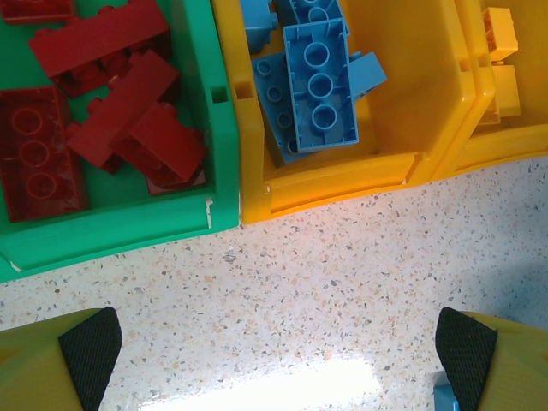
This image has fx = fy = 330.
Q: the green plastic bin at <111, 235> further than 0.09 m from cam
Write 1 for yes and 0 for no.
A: 1
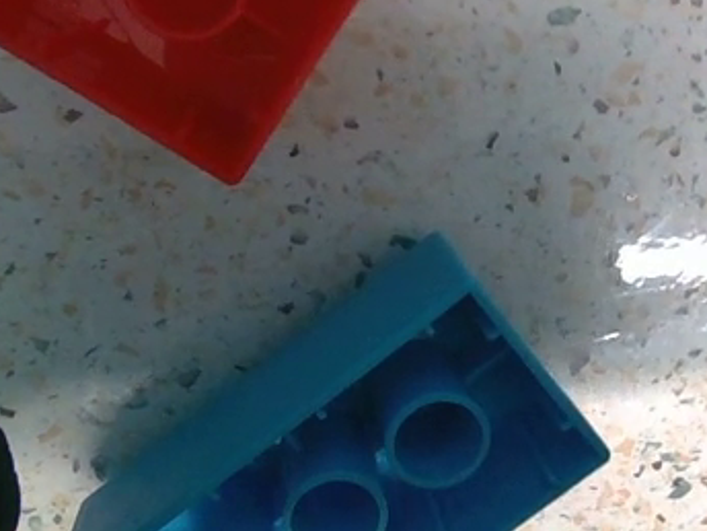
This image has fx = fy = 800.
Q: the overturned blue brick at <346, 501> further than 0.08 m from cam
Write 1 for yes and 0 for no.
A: 1
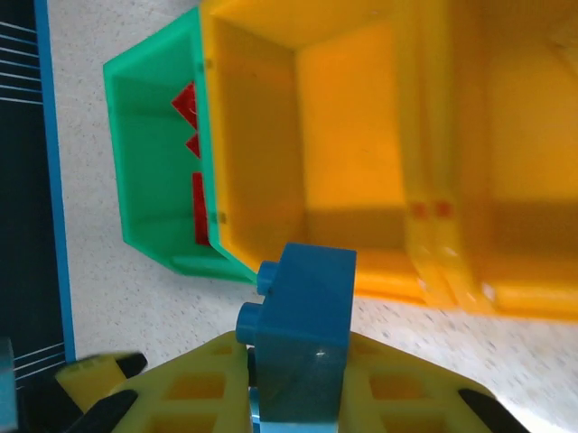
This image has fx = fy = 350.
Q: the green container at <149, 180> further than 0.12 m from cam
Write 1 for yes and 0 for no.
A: 1
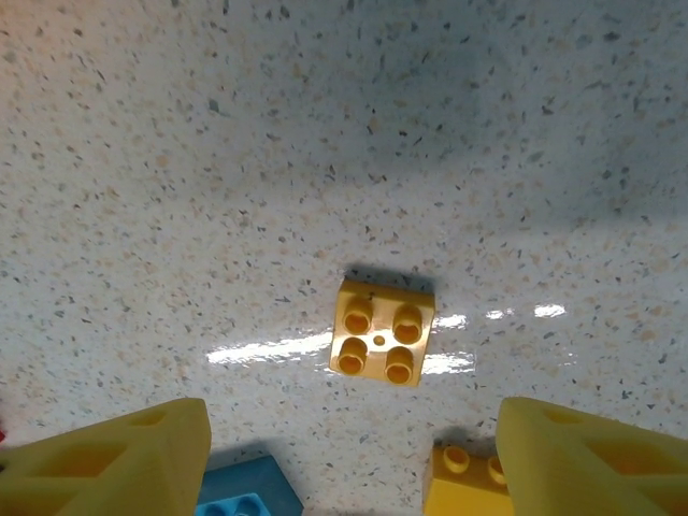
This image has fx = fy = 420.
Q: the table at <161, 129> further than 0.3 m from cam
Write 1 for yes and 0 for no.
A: 0
